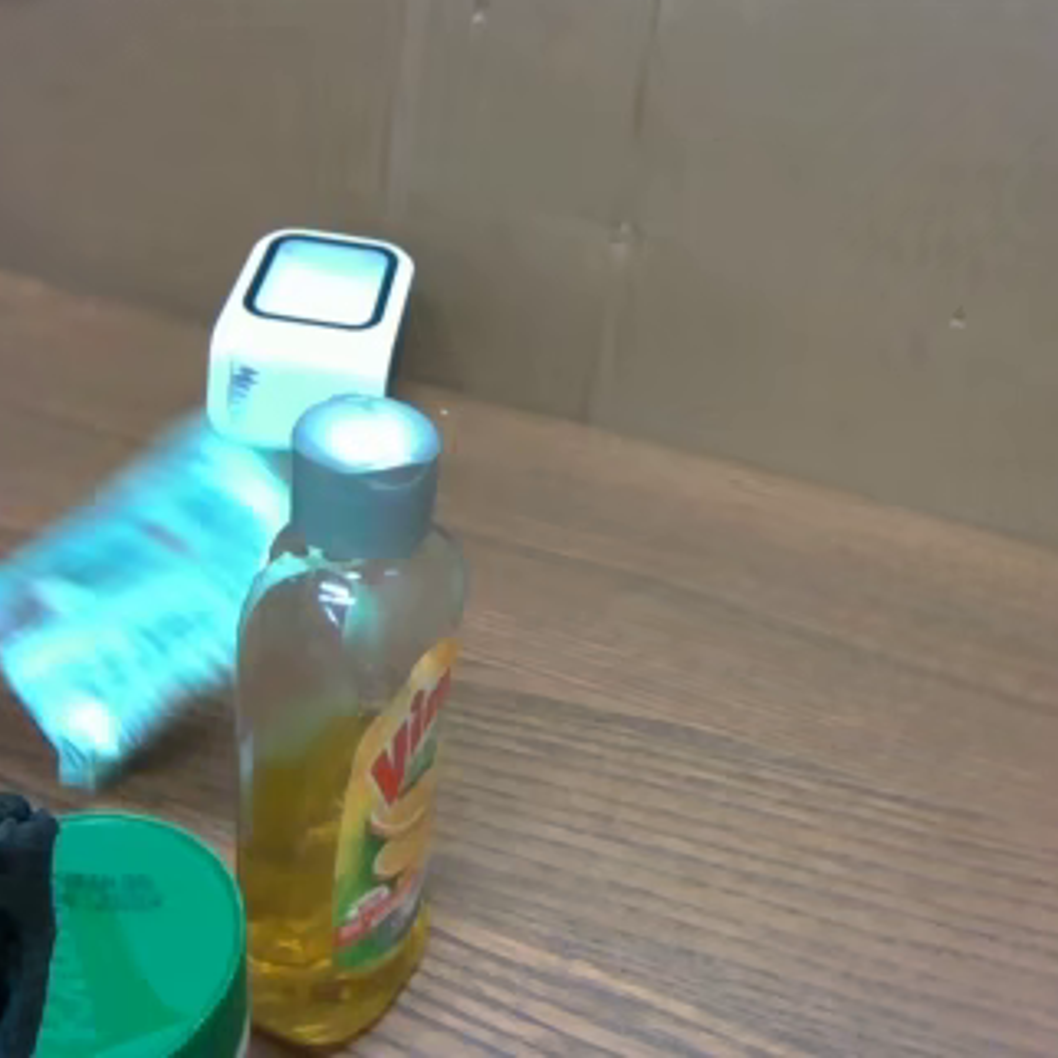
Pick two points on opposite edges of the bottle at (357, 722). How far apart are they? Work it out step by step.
True span ≈ 4.4 cm
Endpoints: (239, 709), (438, 732)
Span in the image = √((438 - 239)² + (732 - 709)²) = 200 px
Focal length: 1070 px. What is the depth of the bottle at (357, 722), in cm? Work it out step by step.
Depth = focal length × true span / span in the image = 1070 × 4.4 / 200 = 23.5 cm
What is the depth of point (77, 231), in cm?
72.2
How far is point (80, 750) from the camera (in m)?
0.32
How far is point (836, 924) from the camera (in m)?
0.33
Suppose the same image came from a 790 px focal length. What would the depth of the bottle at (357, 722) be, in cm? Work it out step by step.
Depth = focal length × true span / span in the image = 790 × 4.4 / 200 = 17.4 cm
